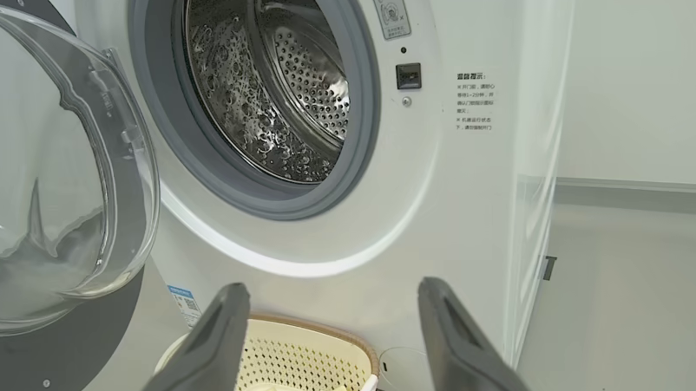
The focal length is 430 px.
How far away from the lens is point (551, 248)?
0.919m

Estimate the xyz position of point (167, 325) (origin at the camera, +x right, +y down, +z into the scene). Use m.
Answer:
(-0.378, 0.272, 0.870)

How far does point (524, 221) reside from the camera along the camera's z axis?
1.485ft

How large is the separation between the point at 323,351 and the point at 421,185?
320mm

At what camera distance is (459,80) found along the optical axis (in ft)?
1.176

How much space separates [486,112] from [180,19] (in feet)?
1.297

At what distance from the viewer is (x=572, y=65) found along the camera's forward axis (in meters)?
0.896

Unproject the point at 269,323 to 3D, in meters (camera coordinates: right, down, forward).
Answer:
(-0.120, 0.196, 0.640)

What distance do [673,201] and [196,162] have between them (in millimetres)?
1015

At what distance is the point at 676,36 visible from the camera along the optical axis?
81.1 centimetres

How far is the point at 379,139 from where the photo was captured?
440 millimetres

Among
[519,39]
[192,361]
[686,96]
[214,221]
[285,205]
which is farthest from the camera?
[686,96]

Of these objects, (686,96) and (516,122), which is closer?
(516,122)

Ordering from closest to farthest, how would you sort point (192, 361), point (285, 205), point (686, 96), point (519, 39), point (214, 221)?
point (192, 361) < point (519, 39) < point (285, 205) < point (214, 221) < point (686, 96)

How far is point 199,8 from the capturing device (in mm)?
566

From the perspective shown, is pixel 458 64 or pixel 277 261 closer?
pixel 458 64

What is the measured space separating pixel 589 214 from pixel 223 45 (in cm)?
87.2

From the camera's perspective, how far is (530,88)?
375mm

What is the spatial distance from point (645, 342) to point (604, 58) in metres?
0.537

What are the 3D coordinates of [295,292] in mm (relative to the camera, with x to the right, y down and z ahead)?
(-75, 138, 599)

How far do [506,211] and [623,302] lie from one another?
0.521m

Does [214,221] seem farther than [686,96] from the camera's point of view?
No

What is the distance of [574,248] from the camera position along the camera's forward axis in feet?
2.970
